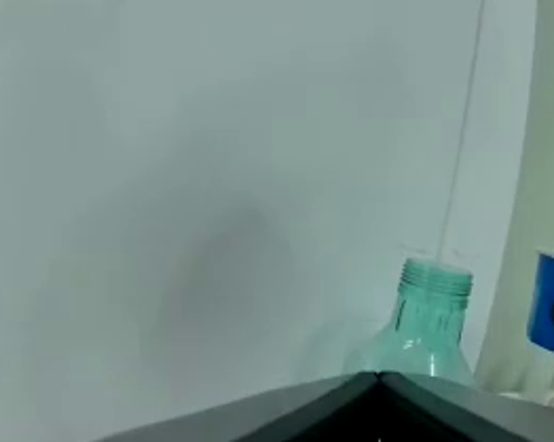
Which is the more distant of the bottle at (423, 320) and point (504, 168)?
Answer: point (504, 168)
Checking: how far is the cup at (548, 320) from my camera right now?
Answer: about 17.4 centimeters
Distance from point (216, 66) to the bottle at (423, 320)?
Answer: about 36.3 centimeters
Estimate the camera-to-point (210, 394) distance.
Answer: about 39.3 centimeters
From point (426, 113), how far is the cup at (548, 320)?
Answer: about 27.9 centimeters
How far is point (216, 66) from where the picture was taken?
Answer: about 37.9 centimeters
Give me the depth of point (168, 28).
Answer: about 38.6 centimeters
